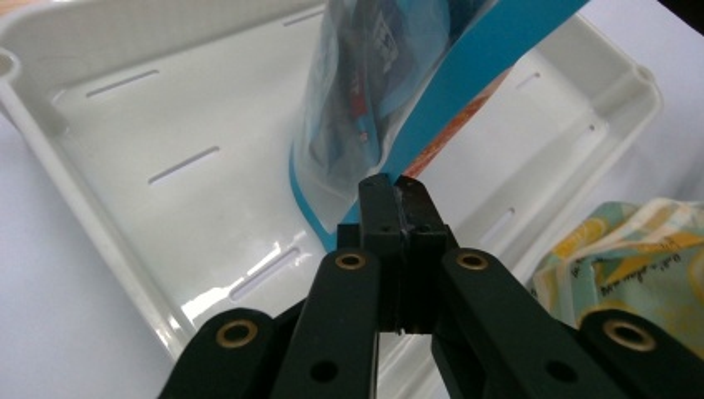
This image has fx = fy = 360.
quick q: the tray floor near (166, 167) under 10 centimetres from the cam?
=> No
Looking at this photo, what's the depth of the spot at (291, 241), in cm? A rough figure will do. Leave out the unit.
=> 17
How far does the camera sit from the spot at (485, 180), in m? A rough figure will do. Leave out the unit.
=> 0.21
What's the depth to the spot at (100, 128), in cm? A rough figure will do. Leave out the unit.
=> 17
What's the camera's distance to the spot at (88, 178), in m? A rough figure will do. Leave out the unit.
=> 0.15
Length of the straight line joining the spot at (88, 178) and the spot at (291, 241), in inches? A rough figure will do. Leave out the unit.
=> 4
